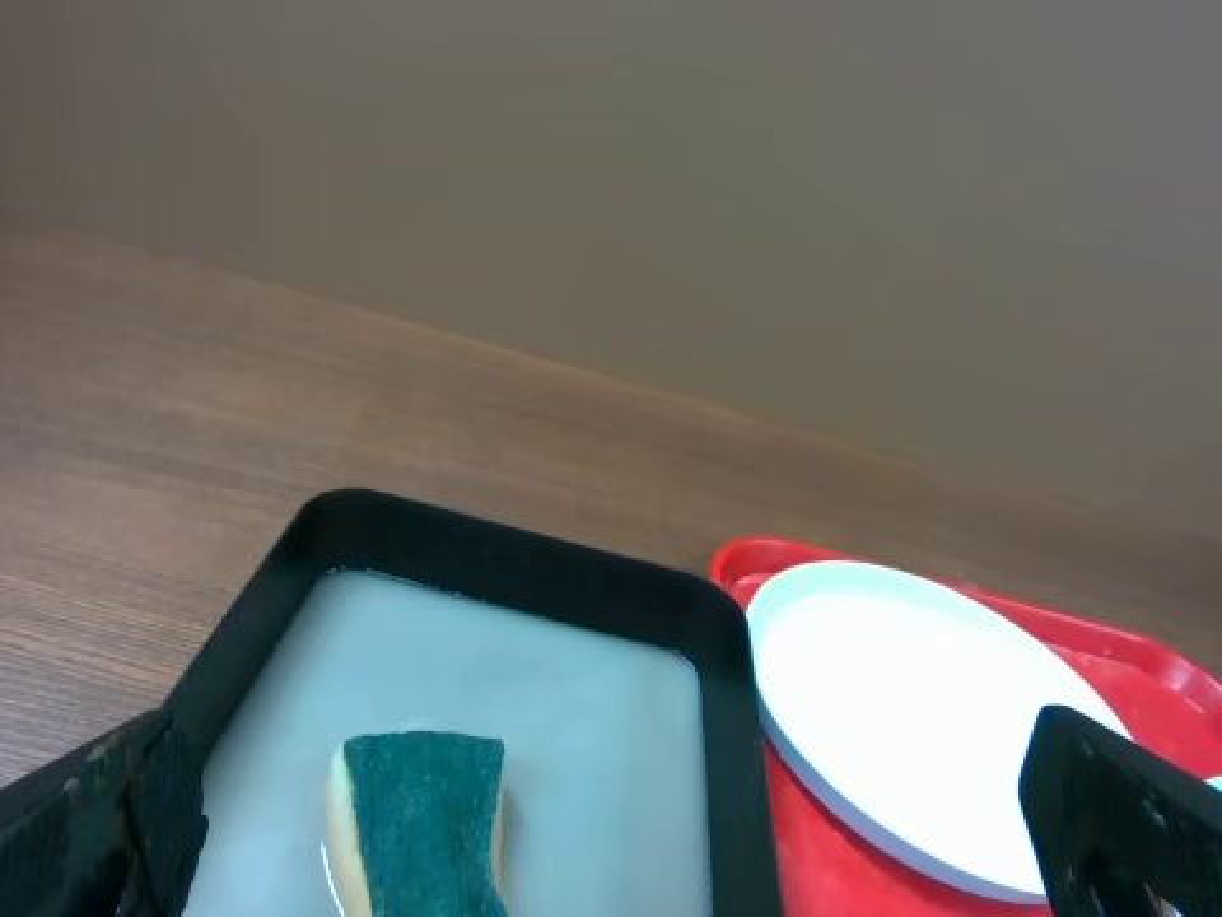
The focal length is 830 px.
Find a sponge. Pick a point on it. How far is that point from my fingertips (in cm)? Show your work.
Where the fingertips would meet: pixel (603, 753), depth ~ 9.5 cm
Sponge: pixel (416, 780), depth ~ 24.4 cm
Forward = object depth - fingertip depth = 24.4 - 9.5 = 14.9 cm
Right of the fingertips ~ -5.7 cm
Down from the fingertips ~ 6.1 cm
Straight-line distance = sqrt(forward**2 + right**2 + down**2) = sqrt(14.9**2 + (-5.7)**2 + 6.1**2) = 17.1 cm
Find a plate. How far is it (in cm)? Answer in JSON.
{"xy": [907, 683], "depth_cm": 39.4}
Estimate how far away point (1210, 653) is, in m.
0.504
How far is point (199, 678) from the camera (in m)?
0.252
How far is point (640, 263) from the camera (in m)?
0.584
